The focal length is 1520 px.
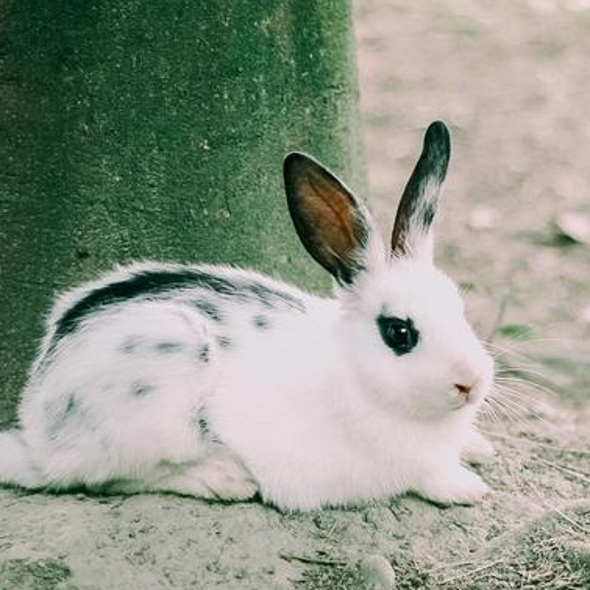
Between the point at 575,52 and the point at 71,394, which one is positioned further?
the point at 575,52

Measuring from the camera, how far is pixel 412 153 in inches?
275

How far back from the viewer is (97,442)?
11.5ft

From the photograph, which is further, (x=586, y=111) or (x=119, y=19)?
(x=586, y=111)

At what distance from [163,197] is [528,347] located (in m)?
1.97

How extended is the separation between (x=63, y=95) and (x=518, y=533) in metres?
1.50

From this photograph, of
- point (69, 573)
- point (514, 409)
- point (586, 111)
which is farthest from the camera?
point (586, 111)

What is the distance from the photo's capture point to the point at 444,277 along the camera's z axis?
3.64m

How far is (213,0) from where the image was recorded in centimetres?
369

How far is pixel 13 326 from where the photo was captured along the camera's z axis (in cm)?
386

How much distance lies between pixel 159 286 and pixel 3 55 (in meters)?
0.67

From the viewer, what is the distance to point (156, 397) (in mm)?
3512

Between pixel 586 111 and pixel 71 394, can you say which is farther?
pixel 586 111

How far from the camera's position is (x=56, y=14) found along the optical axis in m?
3.62

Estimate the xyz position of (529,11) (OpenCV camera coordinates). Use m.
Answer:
(1.28, -1.54, 8.42)

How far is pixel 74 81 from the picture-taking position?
3.66m

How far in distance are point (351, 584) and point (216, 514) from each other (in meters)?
0.36

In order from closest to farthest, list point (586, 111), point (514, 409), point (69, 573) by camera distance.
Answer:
point (69, 573) → point (514, 409) → point (586, 111)

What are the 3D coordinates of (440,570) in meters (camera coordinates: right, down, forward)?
(0.33, 0.61, 3.40)

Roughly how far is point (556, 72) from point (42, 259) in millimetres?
4536

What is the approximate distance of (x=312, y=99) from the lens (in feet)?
12.9

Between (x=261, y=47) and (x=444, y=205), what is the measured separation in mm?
2876

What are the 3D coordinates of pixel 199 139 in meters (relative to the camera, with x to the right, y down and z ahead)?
(-0.24, -0.38, 3.78)
